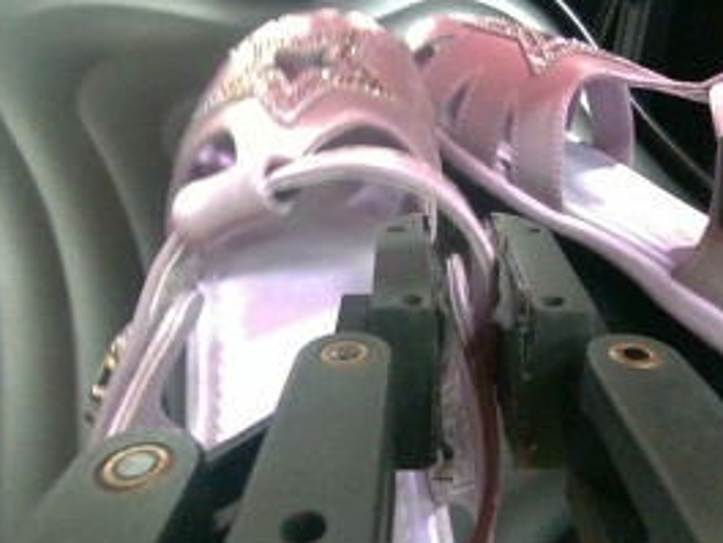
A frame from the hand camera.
Tell me the distance from the camera to the point at (x=566, y=17). Measure in meters. Just the number.
=> 0.288
Is it the point at (x=9, y=407) or the point at (x=328, y=492) that's closer to the camera?
=> point at (x=328, y=492)
What's the spatial distance between the point at (x=347, y=462) and the point at (x=705, y=69)? Measure in meters. Just the number.
=> 1.499
Length of the straight line joining the point at (x=12, y=492) and the point at (x=697, y=34)? Measure in meters. Just the number.
=> 1.493
Hey, which is nearer the camera, the point at (x=12, y=492) or the point at (x=347, y=462)?
=> point at (x=347, y=462)
What depth would a depth sensor at the camera report for the point at (x=705, y=69)? Measure in meters. Just the number.
=> 1.252
Report the depth value at the point at (x=697, y=34). Measure in meters. Just the number.
=> 1.241
